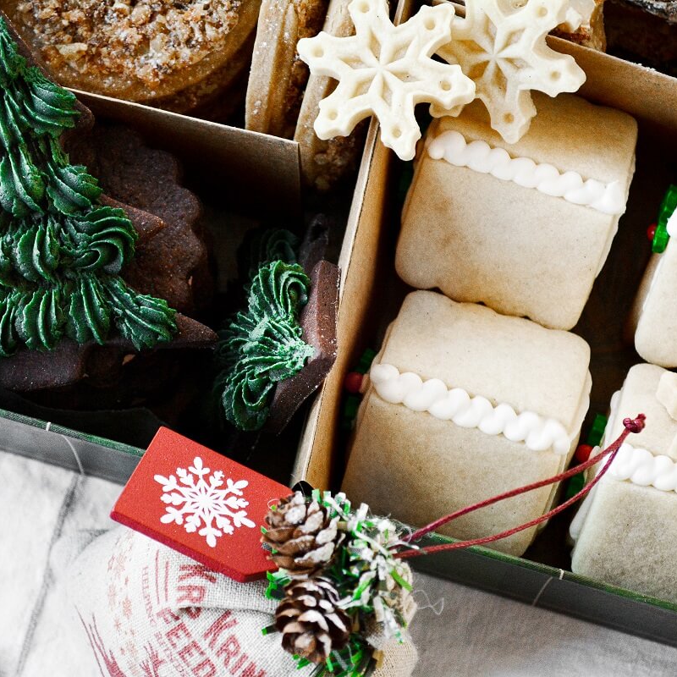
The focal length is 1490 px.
Give your best guess for how wide the square shortbread cookie at (462, 432) is.
A: 0.063 meters
B: 0.115 meters
A: 0.063 meters
How far do you reckon the chocolate tree-shaped cookie at (22, 225) is from the square shortbread cookie at (462, 432)?
A: 0.132 meters
B: 0.037 meters
C: 0.070 meters
A: 0.132 meters
Need depth of the square shortbread cookie at (462, 432) from the camera.
A: 0.410 meters
B: 0.577 meters
C: 0.292 meters
A: 0.410 meters
Could you estimate how far the red ornament at (201, 505) is from the camera?
A: 0.352 meters
B: 0.097 meters
C: 0.185 meters
A: 0.352 meters
